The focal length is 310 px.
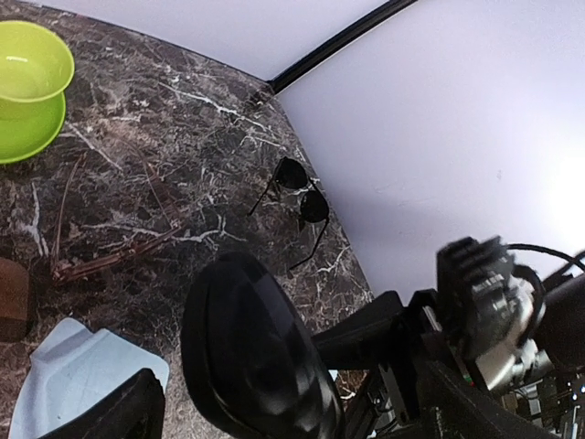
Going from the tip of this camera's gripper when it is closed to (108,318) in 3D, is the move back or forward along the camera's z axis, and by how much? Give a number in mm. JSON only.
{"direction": "forward", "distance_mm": 142}

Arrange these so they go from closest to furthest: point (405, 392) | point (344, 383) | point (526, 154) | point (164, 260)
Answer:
point (405, 392)
point (164, 260)
point (344, 383)
point (526, 154)

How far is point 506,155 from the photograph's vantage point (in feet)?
1.907

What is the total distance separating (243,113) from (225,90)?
0.203 feet

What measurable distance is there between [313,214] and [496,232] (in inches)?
17.06

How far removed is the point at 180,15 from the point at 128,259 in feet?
1.498

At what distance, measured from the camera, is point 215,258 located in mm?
373

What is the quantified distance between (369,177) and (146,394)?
2.436 feet

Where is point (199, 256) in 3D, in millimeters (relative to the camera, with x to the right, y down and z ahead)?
(-99, 42, 355)

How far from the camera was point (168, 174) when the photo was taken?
36.9cm

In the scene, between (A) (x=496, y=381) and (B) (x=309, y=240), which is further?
(B) (x=309, y=240)

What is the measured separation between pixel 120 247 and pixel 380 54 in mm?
753

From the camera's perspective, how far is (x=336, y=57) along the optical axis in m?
0.775

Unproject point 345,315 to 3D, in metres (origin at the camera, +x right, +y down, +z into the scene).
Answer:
(0.115, 0.179, 0.565)

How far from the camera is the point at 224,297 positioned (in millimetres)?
87

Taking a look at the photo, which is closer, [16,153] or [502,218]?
[16,153]

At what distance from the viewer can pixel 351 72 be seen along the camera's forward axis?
760mm

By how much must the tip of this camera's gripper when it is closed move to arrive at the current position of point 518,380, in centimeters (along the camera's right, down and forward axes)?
(14.7, 4.8, 5.1)

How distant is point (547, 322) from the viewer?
13.7 centimetres

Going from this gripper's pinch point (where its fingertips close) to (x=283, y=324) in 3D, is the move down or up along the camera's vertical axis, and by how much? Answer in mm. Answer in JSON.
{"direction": "up", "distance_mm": 22}

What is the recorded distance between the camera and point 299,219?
585 mm

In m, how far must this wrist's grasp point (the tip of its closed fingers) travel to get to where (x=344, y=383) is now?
0.437

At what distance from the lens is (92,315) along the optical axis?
22.4 cm

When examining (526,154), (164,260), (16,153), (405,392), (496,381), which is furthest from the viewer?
(526,154)

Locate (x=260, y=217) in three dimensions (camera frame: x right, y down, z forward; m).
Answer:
(-0.039, -0.005, 0.487)

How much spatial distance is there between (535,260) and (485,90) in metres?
0.412
